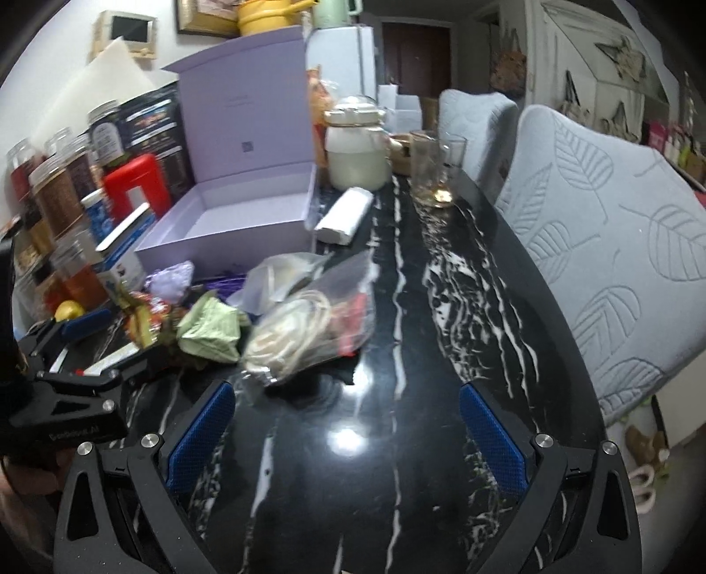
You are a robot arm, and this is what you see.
The z-distance from the camera to the white ceramic pot at 358,150 is thirty-six centimetres.
From the camera, the white roll at 349,217 is more distant than the green sachet at 212,331 by thirteen centimetres.
The front-to-back separation from the spot at pixel 118,365 back to the spot at pixel 185,115 is twenty-one centimetres.
Of the spot at pixel 222,168 and the spot at pixel 435,526, the shallower in depth is the spot at pixel 435,526.
